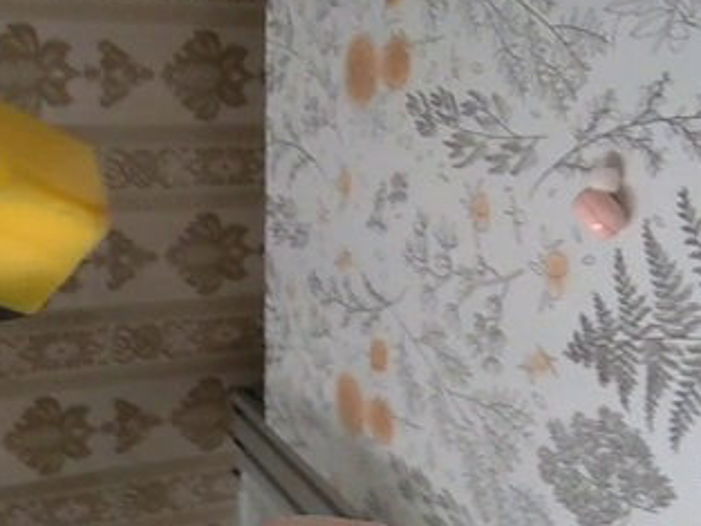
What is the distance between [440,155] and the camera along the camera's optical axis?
43.8 centimetres

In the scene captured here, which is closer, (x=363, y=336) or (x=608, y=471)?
(x=608, y=471)

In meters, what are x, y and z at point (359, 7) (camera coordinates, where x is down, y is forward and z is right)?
(-0.142, 0.502, 0.005)

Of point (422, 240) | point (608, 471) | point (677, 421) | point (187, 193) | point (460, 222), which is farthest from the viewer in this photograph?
point (187, 193)

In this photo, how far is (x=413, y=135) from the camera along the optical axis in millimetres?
461

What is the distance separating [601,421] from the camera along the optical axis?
0.348 m

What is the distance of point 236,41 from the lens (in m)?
0.697

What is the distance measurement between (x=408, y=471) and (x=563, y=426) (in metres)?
0.141

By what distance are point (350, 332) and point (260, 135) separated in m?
0.242

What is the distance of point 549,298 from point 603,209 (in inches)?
2.29

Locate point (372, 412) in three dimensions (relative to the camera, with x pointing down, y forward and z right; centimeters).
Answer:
(9.1, 52.2, 1.3)

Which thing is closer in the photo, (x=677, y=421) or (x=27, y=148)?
(x=27, y=148)

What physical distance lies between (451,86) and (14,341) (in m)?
0.414

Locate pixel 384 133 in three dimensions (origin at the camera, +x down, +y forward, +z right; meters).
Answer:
(-0.070, 0.488, 0.018)

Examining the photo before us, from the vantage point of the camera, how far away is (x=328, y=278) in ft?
1.853

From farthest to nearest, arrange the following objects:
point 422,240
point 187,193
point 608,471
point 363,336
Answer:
point 187,193 → point 363,336 → point 422,240 → point 608,471

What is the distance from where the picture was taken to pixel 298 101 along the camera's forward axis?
58.4cm

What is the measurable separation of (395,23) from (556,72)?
0.441 ft

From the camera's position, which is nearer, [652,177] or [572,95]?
[652,177]

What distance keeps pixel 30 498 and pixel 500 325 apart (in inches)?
18.38

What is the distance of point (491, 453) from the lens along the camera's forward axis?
16.39 inches

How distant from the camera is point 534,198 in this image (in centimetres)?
37.6

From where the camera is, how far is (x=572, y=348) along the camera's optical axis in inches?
14.20
